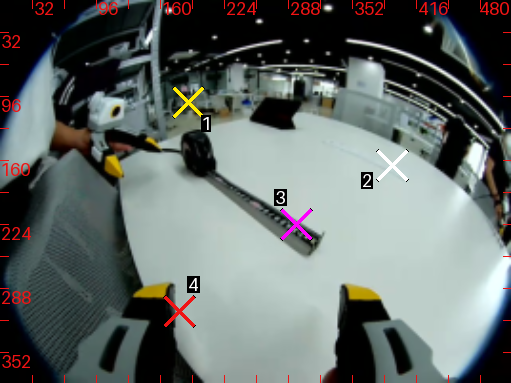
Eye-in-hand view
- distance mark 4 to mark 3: 164 mm
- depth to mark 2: 396 mm
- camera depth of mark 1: 4283 mm
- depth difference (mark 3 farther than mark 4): 76 mm
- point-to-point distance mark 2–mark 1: 5542 mm
